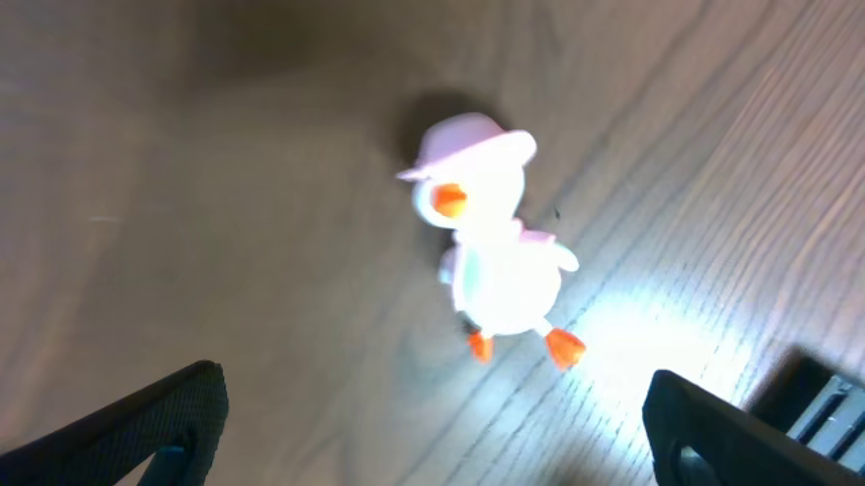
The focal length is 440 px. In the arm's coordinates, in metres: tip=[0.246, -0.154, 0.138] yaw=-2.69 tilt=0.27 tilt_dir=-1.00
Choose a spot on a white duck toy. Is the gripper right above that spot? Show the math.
White duck toy: pixel (493, 257)
Where the gripper would land: (438, 260)
Gap right in the picture ≈ 0.027 m
Gap up in the picture ≈ 0.010 m
Picture right, in the arm's axes = (cos(yaw), sin(yaw)) = (cos(-2.69), sin(-2.69)) = (-0.900, -0.436)
Picture up, in the arm's axes = (-sin(yaw), cos(yaw)) = (0.436, -0.900)
Move = gap right × picture right + gap up × picture up = 0.027 × (-0.900, -0.436) + 0.010 × (0.436, -0.900) = (-0.020, -0.021) m
Target = tip + move = (0.246, -0.154) + (-0.020, -0.021) = (0.226, -0.175) m
Length of the move = √((-0.020)² + (-0.021)²) = 0.029 m
Lined up (within 0.02 m)? 0.029 ≥ 0.02, so no
